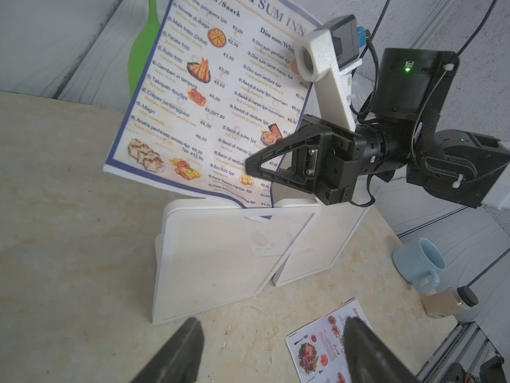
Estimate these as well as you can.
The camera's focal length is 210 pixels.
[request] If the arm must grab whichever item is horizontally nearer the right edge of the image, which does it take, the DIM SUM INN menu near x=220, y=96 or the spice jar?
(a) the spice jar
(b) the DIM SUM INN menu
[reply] a
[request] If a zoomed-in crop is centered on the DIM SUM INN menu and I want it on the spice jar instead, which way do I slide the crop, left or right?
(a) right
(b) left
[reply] a
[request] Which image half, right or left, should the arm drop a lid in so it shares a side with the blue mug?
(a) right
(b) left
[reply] a
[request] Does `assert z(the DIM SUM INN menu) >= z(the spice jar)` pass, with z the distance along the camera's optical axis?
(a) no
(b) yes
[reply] a
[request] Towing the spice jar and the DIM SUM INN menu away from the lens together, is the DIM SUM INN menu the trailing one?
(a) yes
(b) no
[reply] a
